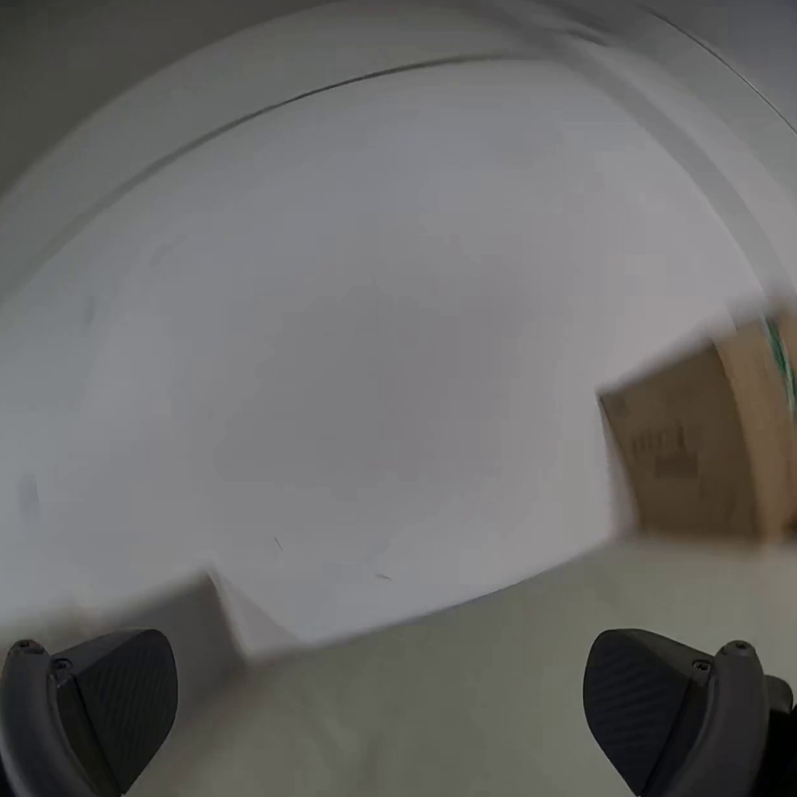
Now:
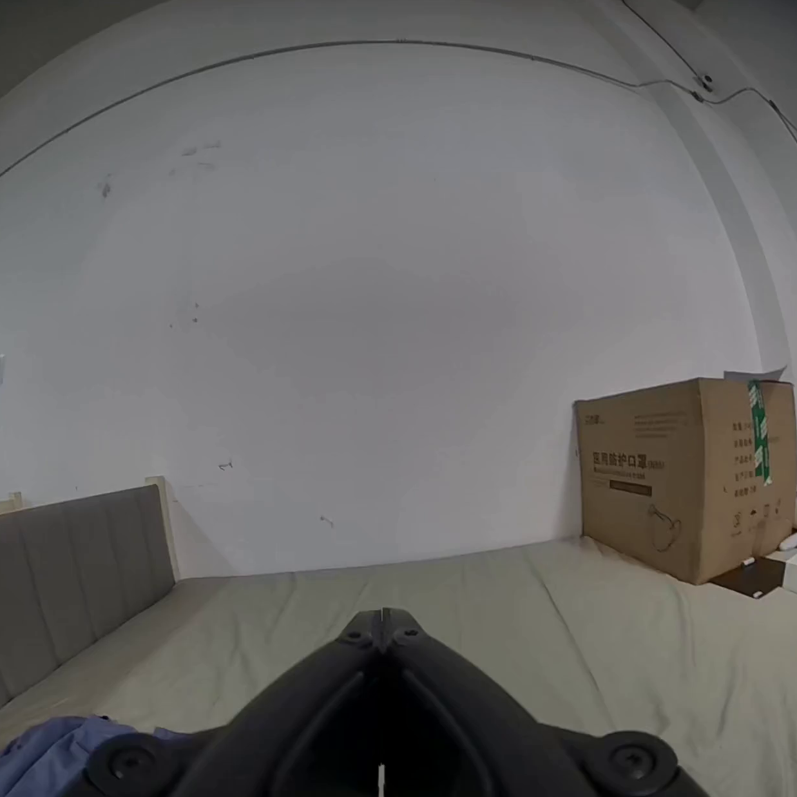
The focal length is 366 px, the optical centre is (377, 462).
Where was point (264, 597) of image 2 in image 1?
[337, 664]
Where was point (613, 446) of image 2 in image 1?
[649, 426]
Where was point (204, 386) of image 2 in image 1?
[233, 470]
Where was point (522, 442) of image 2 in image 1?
[557, 449]
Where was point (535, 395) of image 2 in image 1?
[557, 398]
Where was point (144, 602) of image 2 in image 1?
[220, 690]
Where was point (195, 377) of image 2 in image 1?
[222, 464]
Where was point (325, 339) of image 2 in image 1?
[339, 398]
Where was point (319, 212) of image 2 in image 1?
[300, 274]
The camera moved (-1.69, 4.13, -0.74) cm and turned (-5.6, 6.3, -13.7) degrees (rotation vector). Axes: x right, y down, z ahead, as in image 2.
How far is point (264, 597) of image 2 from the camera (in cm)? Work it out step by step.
In image 1: (337, 664)
Lens distortion: too large to triangulate
Estimated depth: about 98.7 cm
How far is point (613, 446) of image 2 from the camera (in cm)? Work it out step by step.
In image 1: (649, 426)
Lens distortion: too large to triangulate
Estimated depth: about 101.3 cm
